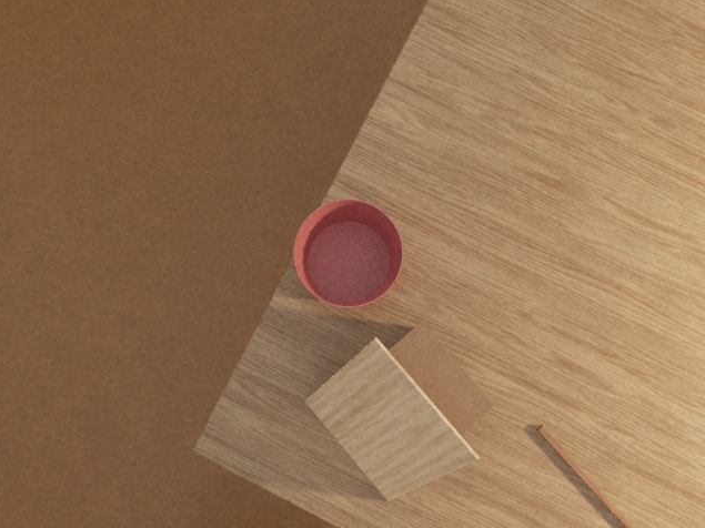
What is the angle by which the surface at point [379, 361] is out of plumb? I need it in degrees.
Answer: 30°
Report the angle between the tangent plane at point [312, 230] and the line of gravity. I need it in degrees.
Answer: 10°
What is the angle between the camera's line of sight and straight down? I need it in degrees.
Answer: 8°
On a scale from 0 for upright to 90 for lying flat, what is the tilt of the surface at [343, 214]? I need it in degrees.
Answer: 10°
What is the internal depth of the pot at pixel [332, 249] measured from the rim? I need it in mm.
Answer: 73 millimeters
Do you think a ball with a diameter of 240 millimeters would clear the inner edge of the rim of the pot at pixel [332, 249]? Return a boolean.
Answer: false
